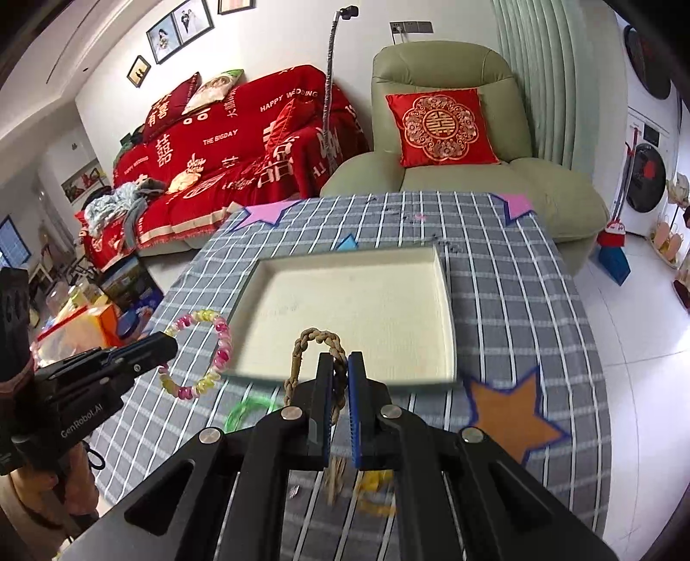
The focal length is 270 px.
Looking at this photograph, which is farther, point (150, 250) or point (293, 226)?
point (150, 250)

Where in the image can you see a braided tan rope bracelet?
[317, 335]

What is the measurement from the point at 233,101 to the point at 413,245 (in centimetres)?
168.7

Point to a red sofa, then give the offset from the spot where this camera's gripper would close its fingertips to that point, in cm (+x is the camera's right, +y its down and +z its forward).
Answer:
(224, 156), offset (-75.9, -96.8, 136.1)

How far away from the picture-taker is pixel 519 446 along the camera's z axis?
0.186 meters

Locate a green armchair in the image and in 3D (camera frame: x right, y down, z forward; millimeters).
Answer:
[460, 181], at (405, -375, 753)

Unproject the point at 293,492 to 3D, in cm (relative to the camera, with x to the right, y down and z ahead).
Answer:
(-4.5, 19.7, 20.9)

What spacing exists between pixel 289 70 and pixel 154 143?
131.3cm

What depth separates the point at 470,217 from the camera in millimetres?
446

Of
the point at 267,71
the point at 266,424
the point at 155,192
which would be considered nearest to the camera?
the point at 266,424

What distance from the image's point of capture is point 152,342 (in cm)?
14.5

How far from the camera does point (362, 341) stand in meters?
0.316

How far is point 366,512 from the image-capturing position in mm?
184

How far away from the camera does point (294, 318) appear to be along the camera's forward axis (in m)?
0.364

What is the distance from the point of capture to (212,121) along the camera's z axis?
4.534ft

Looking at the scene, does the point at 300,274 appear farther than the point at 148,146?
No

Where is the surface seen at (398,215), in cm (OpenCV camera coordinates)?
(11.7, -15.3, 48.8)

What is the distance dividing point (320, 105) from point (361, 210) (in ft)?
3.728

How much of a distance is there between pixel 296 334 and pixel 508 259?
0.345m

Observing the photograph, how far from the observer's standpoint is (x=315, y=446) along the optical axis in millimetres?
66
